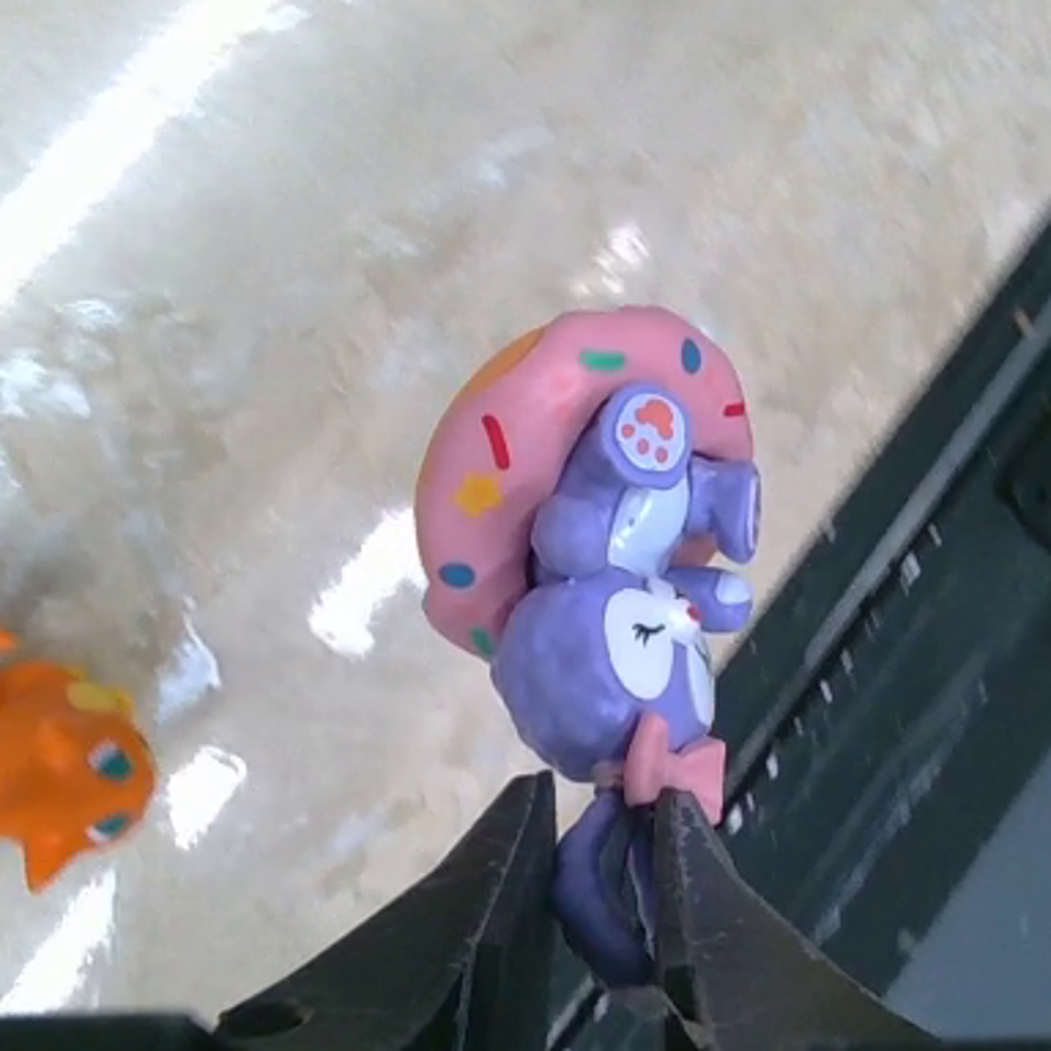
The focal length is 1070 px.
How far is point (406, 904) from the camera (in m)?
0.095
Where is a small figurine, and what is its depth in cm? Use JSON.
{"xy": [587, 474], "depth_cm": 14.7}
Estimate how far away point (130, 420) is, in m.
0.279
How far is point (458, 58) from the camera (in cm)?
29.8
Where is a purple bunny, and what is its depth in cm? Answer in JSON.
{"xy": [636, 494], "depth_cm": 15.0}
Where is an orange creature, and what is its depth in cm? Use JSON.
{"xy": [53, 759], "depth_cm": 23.3}
